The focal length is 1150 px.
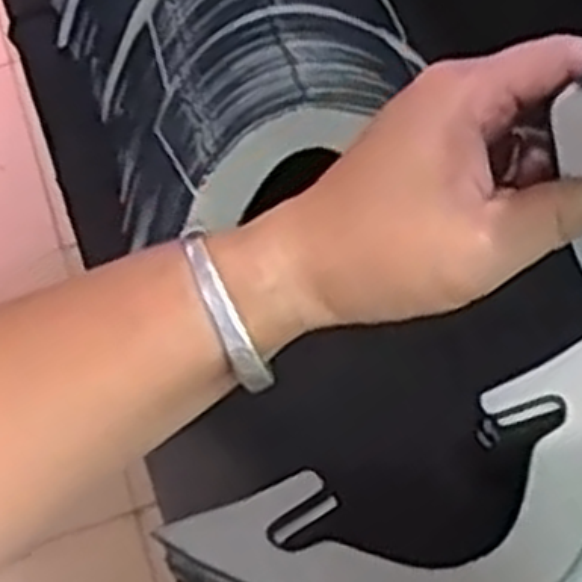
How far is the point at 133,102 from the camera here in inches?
33.97

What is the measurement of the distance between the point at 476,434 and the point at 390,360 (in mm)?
68

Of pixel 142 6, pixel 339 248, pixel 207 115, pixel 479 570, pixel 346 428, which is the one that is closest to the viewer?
pixel 339 248

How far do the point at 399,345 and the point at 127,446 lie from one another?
322 millimetres

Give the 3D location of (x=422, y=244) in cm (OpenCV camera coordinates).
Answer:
(4.0, -1.4, 34.6)

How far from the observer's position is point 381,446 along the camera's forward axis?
0.665 metres

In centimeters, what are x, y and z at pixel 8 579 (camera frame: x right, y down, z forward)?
(-35.1, 35.9, 144.4)

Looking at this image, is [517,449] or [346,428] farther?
[346,428]

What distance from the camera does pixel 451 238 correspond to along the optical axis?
0.343 m

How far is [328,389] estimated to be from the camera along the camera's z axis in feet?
2.223

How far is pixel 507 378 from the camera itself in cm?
61.7

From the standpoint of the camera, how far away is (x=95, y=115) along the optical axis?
0.881m

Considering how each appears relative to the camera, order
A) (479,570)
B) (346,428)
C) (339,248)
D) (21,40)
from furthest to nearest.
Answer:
(21,40) > (346,428) > (479,570) > (339,248)

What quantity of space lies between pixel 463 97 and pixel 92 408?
150 mm

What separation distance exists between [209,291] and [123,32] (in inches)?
21.76

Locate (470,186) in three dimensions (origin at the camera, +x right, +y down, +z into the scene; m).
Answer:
(0.056, -0.033, 0.358)

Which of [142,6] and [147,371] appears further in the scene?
[142,6]

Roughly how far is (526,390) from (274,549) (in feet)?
0.518

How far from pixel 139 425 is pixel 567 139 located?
163 mm

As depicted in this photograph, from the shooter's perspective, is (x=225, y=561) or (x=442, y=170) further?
(x=225, y=561)

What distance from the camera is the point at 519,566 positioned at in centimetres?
55.1

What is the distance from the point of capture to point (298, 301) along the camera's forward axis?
1.188 ft

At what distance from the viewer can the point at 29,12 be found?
98.3 centimetres
